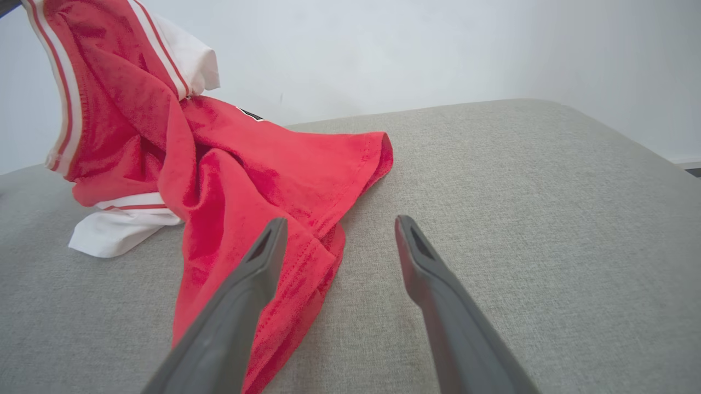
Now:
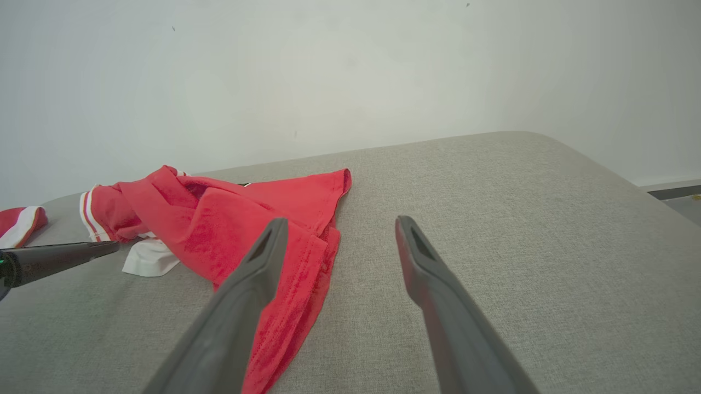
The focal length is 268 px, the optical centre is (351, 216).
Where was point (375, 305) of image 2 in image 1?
[368, 305]
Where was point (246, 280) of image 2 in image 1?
on the gripper
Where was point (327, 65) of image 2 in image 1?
[315, 16]
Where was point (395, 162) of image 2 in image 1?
[393, 129]
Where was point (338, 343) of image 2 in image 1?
[318, 358]
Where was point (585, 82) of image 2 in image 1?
[604, 48]
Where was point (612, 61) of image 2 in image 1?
[635, 25]
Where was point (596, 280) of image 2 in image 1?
[647, 275]
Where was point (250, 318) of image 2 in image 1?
on the gripper
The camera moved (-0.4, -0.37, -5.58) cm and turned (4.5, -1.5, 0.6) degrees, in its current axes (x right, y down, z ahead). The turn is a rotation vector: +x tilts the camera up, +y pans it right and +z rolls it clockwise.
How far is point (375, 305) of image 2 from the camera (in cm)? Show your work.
Match in image 1: (368, 305)
Lens distortion: small
Corrected for the turn = (368, 305) rotated by (-4.5, 1.5, -0.6) degrees = (377, 329)
Parallax in y = 329 - 305 = 24 px
Pixels from centre = 329 - 216 = 113 px
Depth = (focal length × move down - pixels from centre × move ahead) / parallax = (268 × (-0.37) - 113 × (-5.58)) / 24 = (-99.16 - (-630.54)) / 24 = 531.38 / 24 = 22.1 cm
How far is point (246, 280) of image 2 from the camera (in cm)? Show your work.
Match in image 1: it moves with the camera, so can't triangulate
Depth ≈ 7.8 cm
